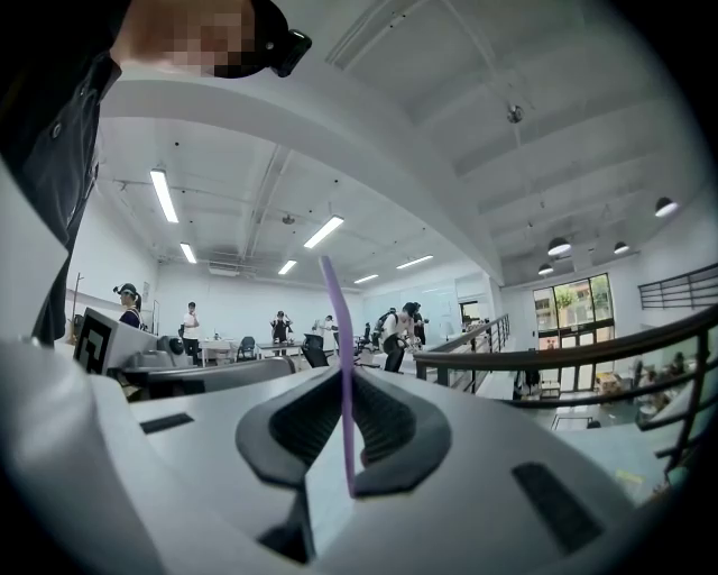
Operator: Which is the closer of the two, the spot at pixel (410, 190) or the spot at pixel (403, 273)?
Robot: the spot at pixel (410, 190)
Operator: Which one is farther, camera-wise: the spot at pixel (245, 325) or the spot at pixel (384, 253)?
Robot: the spot at pixel (384, 253)
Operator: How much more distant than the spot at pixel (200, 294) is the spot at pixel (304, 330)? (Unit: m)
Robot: 1.71 m
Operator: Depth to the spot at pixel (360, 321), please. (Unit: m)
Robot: 6.27 m
